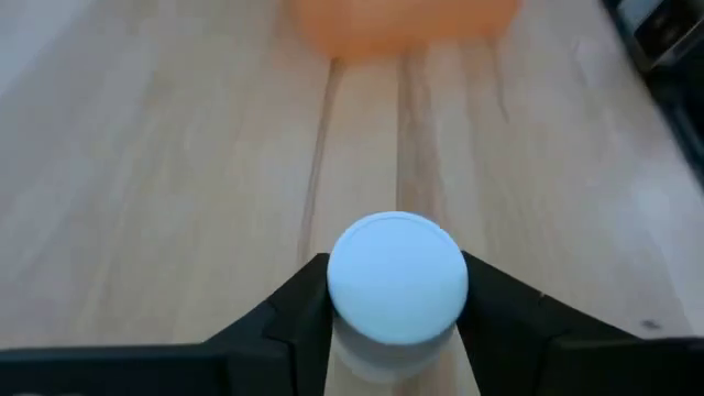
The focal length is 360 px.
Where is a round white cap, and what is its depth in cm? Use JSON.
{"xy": [397, 267], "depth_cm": 8.9}
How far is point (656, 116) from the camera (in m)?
0.24
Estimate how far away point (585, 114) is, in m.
0.24
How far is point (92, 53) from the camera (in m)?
0.22
